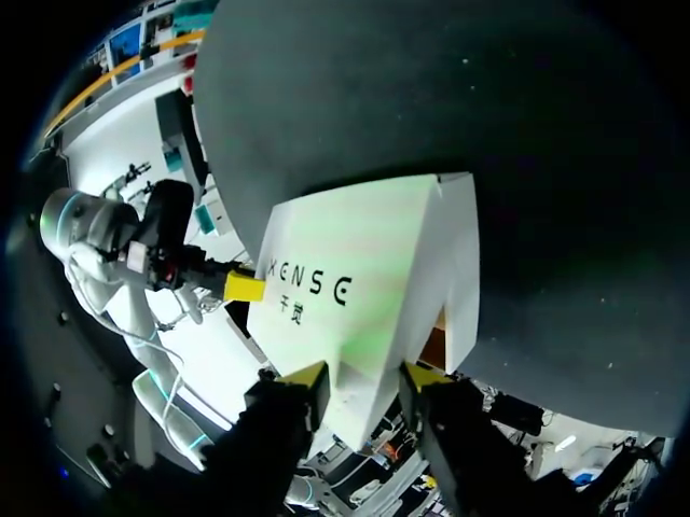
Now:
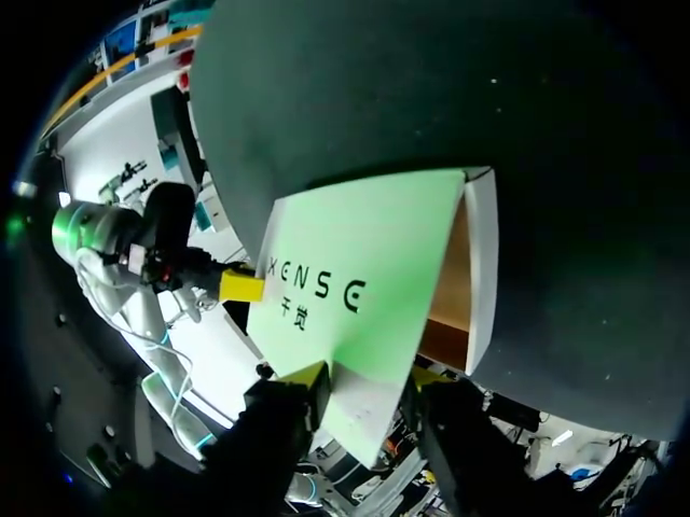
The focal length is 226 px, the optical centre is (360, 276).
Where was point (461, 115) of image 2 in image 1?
[444, 121]
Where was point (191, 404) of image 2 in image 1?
[189, 404]
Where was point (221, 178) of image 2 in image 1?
[223, 180]
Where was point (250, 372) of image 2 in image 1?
[251, 373]
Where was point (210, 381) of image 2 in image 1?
[211, 382]
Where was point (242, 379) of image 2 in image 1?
[242, 380]
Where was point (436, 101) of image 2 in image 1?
[420, 108]
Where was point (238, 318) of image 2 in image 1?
[238, 319]
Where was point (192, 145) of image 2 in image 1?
[196, 148]
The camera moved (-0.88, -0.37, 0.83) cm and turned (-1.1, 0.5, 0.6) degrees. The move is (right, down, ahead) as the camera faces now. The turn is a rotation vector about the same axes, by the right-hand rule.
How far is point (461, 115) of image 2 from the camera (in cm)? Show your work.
Match in image 1: (444, 121)
Lens distortion: too large to triangulate
Estimated depth ≈ 9.1 cm
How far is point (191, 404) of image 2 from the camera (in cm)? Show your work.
Match in image 1: (189, 404)
Lens distortion: too large to triangulate
Estimated depth ≈ 244.3 cm
